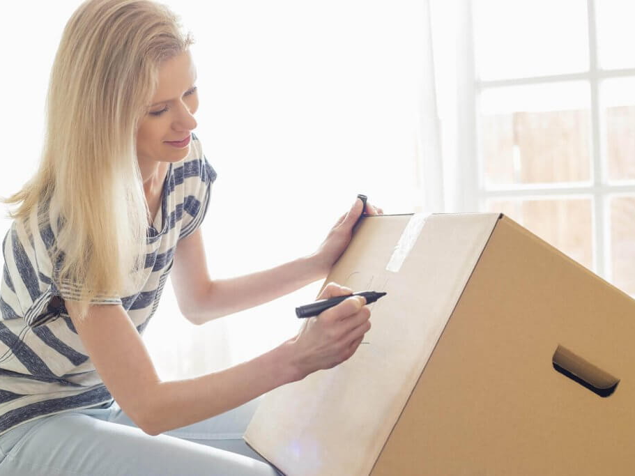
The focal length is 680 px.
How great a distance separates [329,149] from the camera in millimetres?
1591

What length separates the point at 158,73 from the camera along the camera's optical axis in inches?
34.7

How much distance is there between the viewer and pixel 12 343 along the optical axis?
959mm

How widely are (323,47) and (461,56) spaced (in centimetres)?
31

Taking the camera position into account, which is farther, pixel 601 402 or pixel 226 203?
pixel 226 203

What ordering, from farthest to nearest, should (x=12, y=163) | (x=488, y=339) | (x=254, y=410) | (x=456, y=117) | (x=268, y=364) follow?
(x=12, y=163) → (x=456, y=117) → (x=254, y=410) → (x=268, y=364) → (x=488, y=339)

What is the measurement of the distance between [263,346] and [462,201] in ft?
1.97

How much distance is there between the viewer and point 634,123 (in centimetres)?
419

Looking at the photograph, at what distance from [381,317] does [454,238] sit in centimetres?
13

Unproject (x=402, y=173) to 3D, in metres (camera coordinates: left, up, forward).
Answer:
(-0.19, 0.15, 1.56)

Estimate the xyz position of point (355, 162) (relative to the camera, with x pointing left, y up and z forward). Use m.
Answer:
(-0.09, 0.17, 1.58)

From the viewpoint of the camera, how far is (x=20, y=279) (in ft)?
3.06

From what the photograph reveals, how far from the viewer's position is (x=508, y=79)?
5.06ft

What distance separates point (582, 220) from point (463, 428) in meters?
4.12

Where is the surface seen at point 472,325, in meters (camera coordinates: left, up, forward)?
(-0.15, -0.08, 0.64)

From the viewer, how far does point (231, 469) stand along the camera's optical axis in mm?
829

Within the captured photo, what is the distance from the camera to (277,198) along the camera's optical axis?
65.0 inches

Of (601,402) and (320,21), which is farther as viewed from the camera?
(320,21)

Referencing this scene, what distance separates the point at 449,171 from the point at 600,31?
43 cm

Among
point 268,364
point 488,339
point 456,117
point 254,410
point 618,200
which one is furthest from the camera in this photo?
point 618,200

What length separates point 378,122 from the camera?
5.09ft

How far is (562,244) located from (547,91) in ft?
10.3

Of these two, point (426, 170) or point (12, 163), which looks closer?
point (426, 170)
